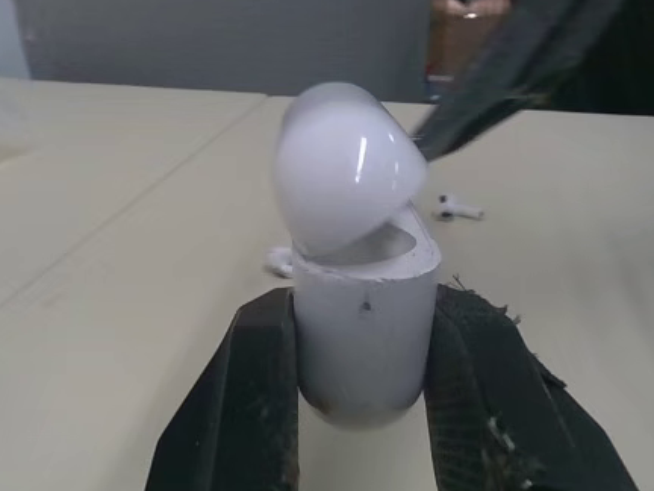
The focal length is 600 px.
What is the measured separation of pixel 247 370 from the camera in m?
0.071

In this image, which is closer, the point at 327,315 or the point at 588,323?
the point at 327,315

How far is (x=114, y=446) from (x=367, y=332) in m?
0.174

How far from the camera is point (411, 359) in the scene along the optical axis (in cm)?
8.0

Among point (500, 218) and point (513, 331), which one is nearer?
point (513, 331)

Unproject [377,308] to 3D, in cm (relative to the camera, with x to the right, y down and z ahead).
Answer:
(0.6, 0.8, 7.5)

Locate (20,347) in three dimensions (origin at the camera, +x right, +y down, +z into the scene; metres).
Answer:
(-0.142, 0.047, 0.267)

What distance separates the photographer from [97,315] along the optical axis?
28.9cm

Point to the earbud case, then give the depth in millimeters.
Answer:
[361, 322], 75 millimeters

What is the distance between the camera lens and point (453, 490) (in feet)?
0.241

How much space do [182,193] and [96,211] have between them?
5.9 centimetres

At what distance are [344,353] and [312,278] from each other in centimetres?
1.1

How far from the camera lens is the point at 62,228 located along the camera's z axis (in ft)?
1.218

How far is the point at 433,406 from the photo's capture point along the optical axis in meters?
0.081

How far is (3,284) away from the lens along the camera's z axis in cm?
31.5

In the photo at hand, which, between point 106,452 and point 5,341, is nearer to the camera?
point 106,452

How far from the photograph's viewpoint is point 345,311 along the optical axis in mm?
75
